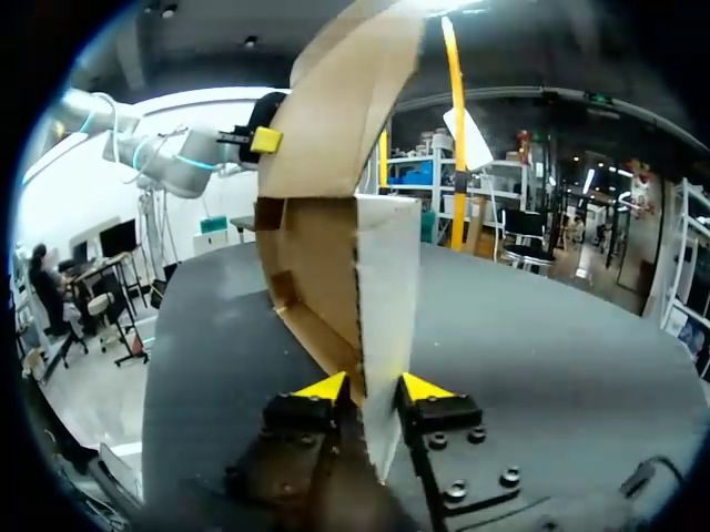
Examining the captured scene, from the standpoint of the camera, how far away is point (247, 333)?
236 mm

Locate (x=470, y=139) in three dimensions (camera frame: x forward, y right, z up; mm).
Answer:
(622, 337, 492)

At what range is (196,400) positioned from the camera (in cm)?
13.5

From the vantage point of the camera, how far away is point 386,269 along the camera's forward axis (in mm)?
81

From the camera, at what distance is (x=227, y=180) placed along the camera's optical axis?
225.0 centimetres

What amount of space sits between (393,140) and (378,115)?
4.278 meters

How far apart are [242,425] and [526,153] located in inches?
108.49

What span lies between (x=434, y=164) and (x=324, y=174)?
304.0 cm

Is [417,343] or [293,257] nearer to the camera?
[417,343]

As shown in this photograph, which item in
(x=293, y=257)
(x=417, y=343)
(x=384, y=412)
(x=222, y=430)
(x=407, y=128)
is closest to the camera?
(x=384, y=412)

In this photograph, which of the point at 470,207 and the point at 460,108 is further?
the point at 470,207

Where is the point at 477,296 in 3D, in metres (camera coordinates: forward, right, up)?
(0.342, 0.168, -0.019)

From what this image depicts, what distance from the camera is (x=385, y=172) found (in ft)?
3.567

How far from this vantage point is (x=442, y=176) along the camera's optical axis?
2707 mm

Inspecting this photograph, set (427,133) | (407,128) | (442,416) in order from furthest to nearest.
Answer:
(407,128) > (427,133) > (442,416)

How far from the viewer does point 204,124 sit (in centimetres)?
29.2

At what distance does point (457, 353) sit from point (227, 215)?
305.6cm

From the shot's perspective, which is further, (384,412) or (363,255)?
(384,412)

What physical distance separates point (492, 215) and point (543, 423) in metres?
2.676

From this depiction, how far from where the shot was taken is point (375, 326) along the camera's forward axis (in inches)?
3.08

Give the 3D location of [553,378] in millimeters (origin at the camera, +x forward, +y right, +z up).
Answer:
(162, 178, -92)

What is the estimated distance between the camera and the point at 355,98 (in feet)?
0.299

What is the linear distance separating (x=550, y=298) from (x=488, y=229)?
2.356 meters
